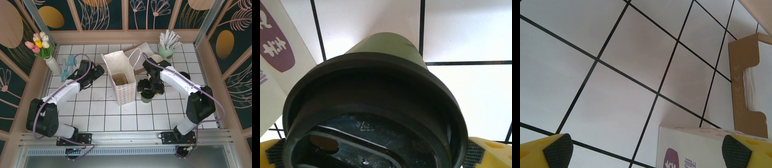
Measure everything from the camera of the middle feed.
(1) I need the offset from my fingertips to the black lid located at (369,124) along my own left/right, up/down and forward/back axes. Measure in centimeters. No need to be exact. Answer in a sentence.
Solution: Expressed in the hand's own frame, the displacement to the black lid located at (369,124) is 0 cm to the left, 3 cm up and 2 cm back.
